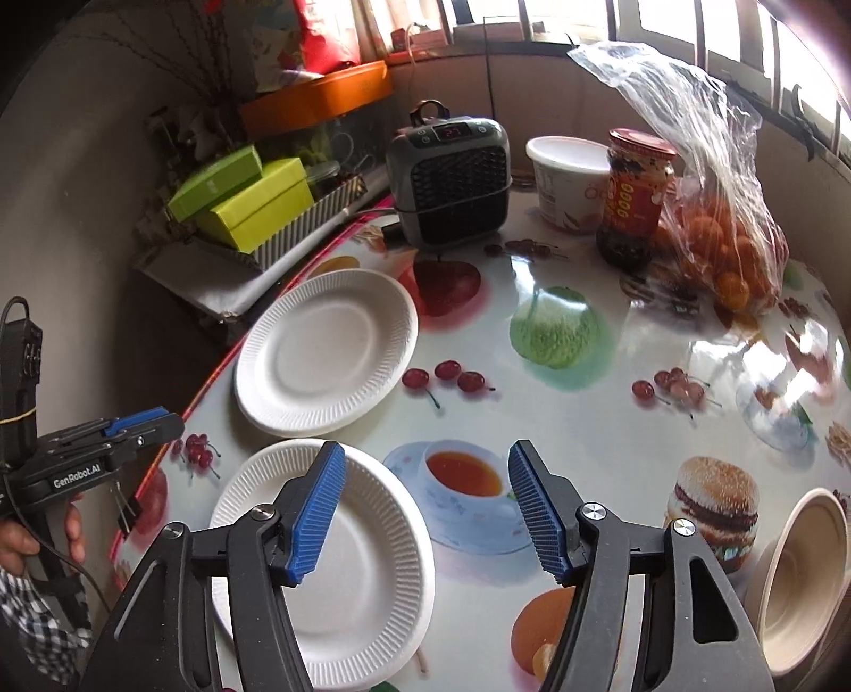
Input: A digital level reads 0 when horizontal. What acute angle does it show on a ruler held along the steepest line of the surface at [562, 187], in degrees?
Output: approx. 82°
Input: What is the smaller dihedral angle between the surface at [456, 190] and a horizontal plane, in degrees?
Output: approx. 89°
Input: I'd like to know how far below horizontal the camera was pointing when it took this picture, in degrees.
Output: approx. 50°
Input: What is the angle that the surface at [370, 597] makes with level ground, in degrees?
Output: approx. 9°
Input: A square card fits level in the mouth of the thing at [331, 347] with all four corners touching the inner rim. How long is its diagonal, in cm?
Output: approx. 16 cm
